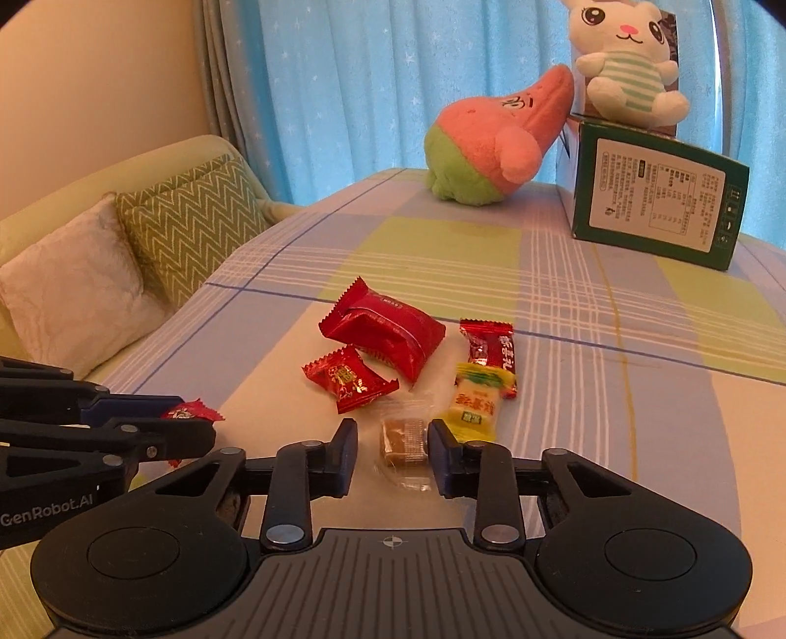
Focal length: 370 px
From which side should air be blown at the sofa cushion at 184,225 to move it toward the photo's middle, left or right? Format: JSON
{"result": "left"}

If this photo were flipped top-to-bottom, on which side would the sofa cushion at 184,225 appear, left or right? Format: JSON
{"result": "left"}

